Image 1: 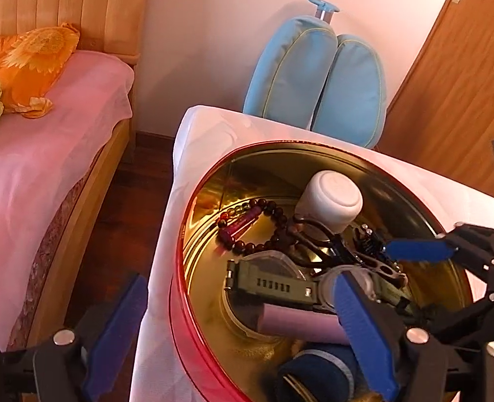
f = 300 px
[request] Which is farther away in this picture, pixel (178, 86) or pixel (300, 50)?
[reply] Pixel (178, 86)
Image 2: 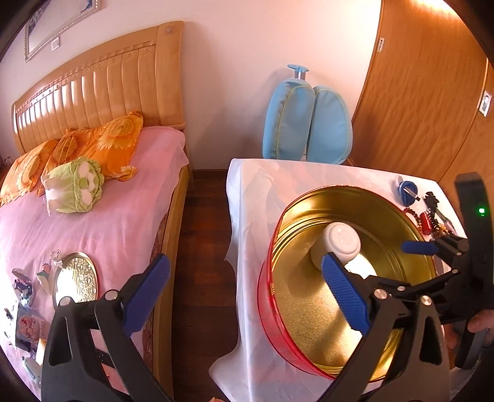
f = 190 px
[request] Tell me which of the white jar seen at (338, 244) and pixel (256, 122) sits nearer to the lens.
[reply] The white jar seen at (338, 244)
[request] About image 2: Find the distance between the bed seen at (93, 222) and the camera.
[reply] Approximately 50.8 cm
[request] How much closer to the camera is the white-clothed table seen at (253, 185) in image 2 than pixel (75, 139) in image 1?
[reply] 27.0 cm
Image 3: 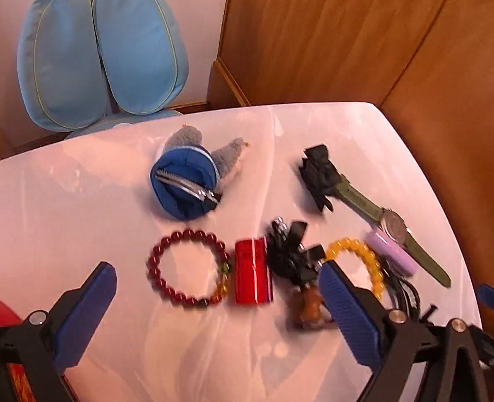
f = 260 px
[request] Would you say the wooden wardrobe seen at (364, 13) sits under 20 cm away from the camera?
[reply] No
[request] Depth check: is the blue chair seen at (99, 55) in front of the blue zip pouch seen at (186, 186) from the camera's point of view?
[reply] No
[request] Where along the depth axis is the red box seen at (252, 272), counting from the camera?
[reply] Approximately 19.4 cm
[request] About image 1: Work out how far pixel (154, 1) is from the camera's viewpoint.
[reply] Approximately 87.1 cm
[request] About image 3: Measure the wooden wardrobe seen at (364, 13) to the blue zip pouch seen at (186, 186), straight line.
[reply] Approximately 45.8 cm
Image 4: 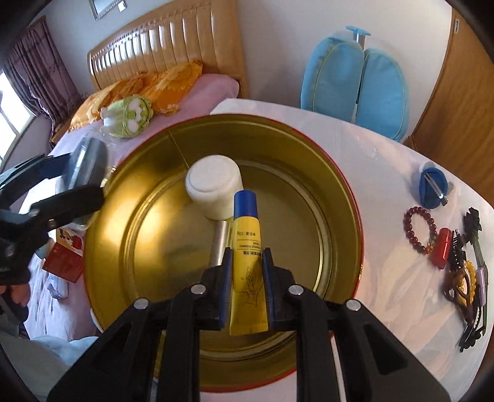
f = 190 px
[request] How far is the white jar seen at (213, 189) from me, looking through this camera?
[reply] Approximately 17.8 cm
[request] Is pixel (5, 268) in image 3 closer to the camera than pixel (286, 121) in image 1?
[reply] Yes
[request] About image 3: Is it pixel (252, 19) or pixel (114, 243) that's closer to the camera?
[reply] Pixel (114, 243)
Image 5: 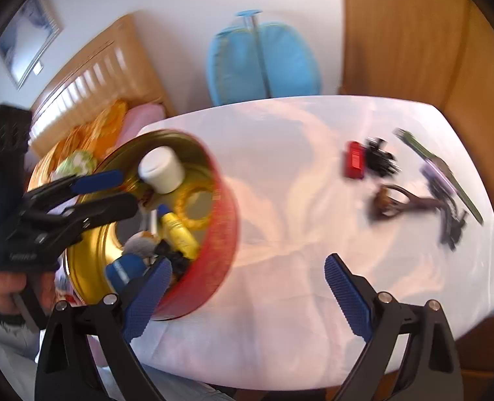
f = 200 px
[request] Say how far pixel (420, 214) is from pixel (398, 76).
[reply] Approximately 56.1 cm
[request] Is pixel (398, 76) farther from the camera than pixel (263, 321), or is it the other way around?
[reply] Pixel (398, 76)
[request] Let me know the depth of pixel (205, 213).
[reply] Approximately 27.4 cm
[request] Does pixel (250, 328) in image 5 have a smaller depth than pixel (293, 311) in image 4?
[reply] No
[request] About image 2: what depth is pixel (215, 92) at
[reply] Approximately 91.0 cm
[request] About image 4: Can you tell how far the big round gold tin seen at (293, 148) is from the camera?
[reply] Approximately 19.3 cm
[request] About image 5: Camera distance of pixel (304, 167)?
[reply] Approximately 28.3 cm
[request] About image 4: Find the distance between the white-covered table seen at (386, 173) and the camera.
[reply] Approximately 23.7 cm
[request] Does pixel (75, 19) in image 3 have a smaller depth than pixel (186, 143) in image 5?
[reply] No
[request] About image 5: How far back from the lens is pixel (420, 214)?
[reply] Approximately 20.6 cm
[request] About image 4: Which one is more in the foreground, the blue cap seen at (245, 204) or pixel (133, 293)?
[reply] The blue cap seen at (245, 204)
